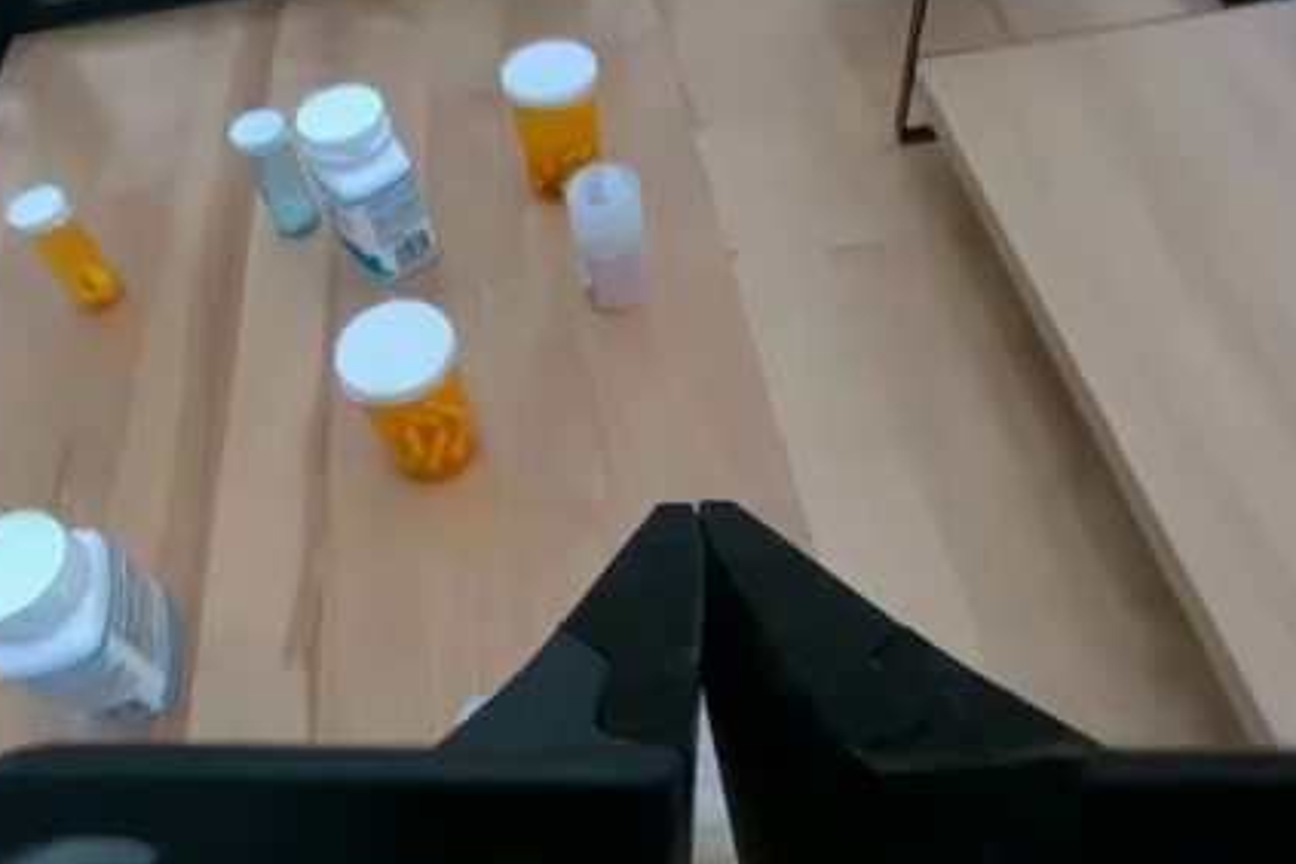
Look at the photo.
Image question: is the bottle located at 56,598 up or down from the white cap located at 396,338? down
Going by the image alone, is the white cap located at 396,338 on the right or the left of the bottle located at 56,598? right
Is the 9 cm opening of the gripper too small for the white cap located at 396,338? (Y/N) N
